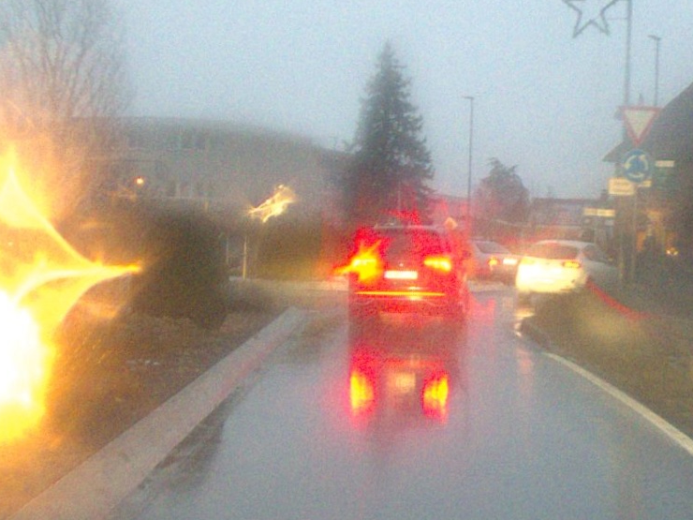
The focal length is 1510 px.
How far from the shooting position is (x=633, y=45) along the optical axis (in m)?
27.1

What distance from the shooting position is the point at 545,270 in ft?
116

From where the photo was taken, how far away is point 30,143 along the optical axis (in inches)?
455

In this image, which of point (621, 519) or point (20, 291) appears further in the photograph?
point (621, 519)

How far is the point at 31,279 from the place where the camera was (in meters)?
12.2

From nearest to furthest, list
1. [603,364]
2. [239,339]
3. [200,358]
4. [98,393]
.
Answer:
1. [98,393]
2. [200,358]
3. [603,364]
4. [239,339]

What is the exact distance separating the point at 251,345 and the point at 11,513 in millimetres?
11150

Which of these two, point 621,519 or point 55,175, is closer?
point 55,175

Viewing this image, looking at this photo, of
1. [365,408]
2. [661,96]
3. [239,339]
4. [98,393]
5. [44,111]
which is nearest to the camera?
[44,111]

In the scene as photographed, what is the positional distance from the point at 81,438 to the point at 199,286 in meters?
9.47

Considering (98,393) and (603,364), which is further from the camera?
(603,364)

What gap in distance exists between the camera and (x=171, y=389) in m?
13.6

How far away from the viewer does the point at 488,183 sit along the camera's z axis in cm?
7669

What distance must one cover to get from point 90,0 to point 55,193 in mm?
1427

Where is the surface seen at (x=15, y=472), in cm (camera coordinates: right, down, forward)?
(-187, 115, 893)

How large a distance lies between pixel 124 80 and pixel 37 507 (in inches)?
182

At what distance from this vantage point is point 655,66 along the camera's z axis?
27.1m

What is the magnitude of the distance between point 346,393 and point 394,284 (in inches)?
72.3

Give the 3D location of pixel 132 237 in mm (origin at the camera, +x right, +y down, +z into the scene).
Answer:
(-1654, -171, 12072)

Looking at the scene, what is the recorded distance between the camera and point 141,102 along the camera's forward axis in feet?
37.9

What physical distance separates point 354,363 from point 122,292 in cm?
1248

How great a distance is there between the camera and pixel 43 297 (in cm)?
1207

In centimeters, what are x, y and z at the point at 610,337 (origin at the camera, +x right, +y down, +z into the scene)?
(368, 104, 2095)
